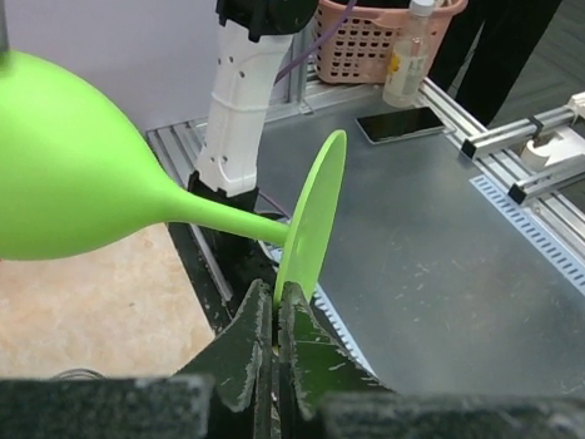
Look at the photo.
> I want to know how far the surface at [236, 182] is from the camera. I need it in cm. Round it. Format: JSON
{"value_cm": 58}
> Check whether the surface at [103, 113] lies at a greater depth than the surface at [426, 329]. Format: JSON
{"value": false}
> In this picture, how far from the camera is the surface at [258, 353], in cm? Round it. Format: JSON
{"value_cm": 9}
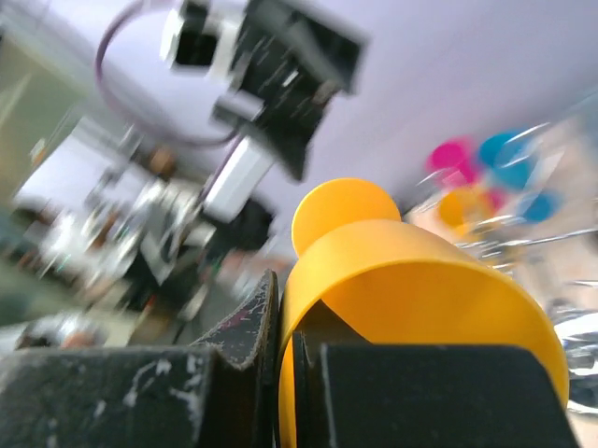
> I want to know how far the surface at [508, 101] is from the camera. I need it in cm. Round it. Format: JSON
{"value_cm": 77}
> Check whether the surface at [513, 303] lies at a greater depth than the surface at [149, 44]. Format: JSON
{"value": false}
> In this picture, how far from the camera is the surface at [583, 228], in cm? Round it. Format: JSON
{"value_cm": 59}
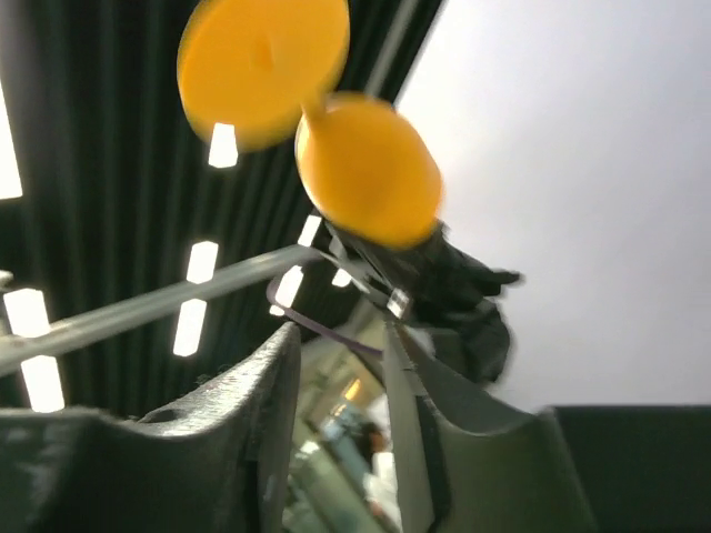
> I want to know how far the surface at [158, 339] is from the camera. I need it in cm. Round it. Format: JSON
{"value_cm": 306}
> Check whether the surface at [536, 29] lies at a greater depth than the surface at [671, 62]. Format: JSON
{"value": true}
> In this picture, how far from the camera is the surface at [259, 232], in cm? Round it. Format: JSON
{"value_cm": 288}
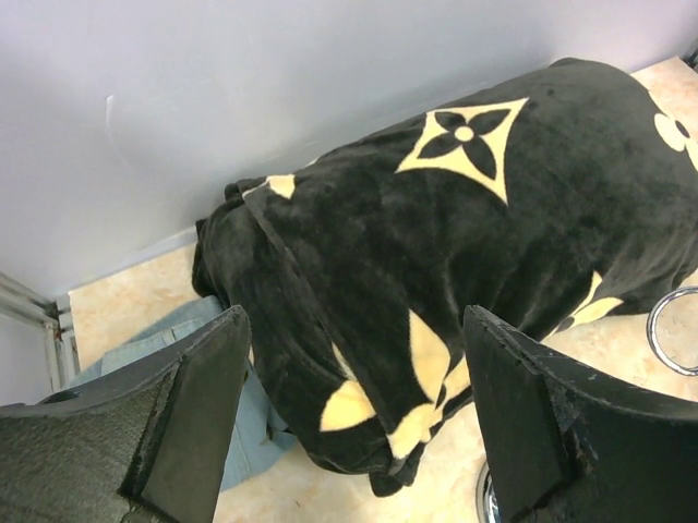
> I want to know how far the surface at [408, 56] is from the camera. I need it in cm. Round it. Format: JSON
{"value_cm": 53}
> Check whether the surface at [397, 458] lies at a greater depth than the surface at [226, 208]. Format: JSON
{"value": false}
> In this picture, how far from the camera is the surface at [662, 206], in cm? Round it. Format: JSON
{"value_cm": 43}
